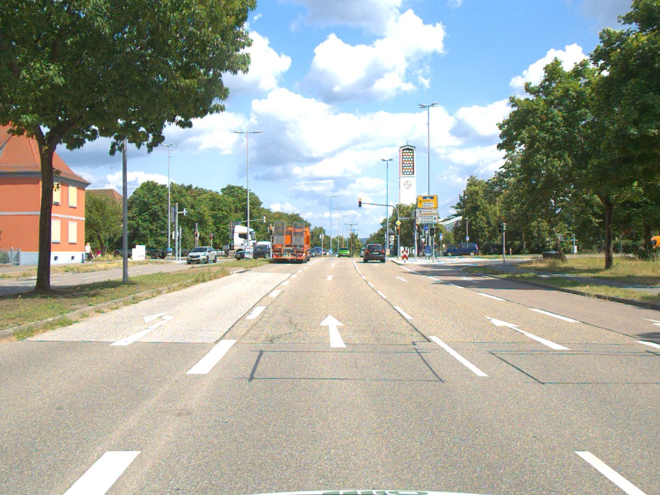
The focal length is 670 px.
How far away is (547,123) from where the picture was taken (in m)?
33.0

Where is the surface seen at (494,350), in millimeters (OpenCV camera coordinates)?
(2510, 1500, 10112)

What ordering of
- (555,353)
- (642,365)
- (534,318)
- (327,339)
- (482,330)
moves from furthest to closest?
(534,318)
(482,330)
(327,339)
(555,353)
(642,365)

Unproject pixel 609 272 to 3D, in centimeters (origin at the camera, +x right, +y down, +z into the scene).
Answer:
(1392, 120, 3303)

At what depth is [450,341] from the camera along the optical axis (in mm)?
11085

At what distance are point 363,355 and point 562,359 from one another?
2811 millimetres

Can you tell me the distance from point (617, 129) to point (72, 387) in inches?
904

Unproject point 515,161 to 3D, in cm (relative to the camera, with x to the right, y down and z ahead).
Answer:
(1230, -544, 4389)

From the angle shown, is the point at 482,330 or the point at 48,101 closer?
the point at 482,330

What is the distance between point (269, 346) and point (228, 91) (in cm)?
1336

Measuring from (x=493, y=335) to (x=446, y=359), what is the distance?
105 inches

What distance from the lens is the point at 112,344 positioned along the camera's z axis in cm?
1033

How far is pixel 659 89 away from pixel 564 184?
14499mm

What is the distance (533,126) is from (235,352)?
27.6 metres

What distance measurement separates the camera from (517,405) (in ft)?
21.5

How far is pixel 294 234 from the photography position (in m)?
52.9

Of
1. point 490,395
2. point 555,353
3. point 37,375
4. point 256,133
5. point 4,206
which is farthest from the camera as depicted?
point 256,133

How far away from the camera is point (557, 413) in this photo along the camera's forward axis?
20.6 ft

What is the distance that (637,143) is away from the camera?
2472 cm

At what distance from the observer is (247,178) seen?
54.5 metres

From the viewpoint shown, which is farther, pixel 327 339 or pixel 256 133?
pixel 256 133

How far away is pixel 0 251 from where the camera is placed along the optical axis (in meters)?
47.1
